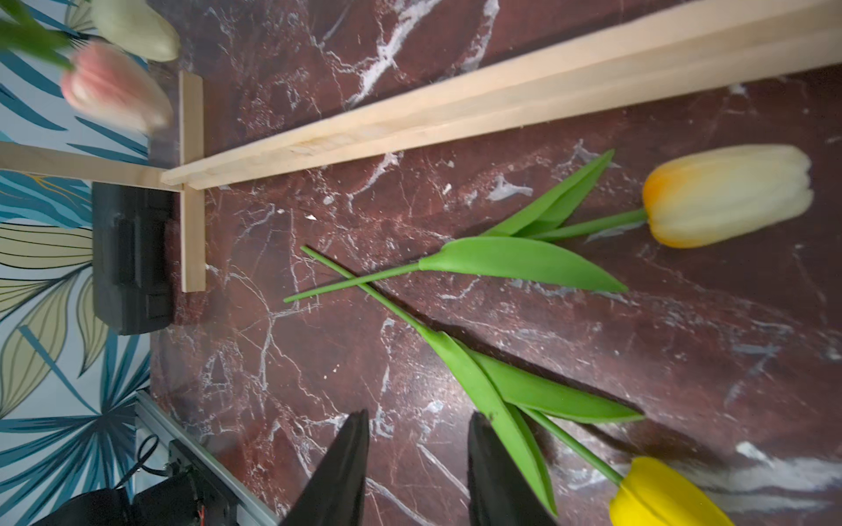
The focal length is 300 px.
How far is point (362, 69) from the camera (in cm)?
23.9
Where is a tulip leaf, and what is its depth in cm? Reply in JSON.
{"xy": [515, 258], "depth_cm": 15.5}
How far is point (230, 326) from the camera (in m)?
0.372
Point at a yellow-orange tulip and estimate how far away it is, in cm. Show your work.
Pixel: (717, 194)
Endpoints: (718, 149), (741, 234)
Apparent span = √((741 − 718)² + (234 − 149)²) = 88 px
Actual span ≈ 3.0 cm
Distance from the camera = focal length × actual span / apparent span = 300 × 3.0 / 88 = 10.2 cm
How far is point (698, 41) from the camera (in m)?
0.100
